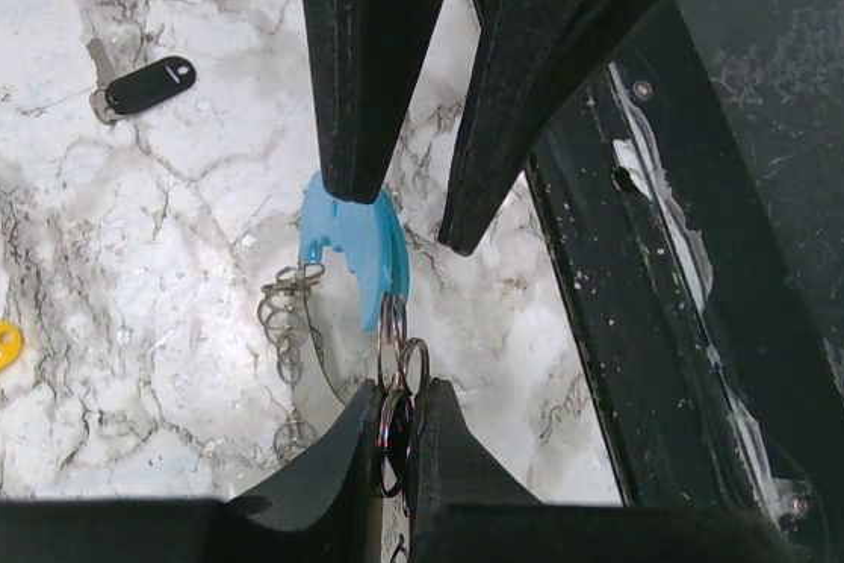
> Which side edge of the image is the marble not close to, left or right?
right
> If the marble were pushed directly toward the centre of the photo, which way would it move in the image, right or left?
right
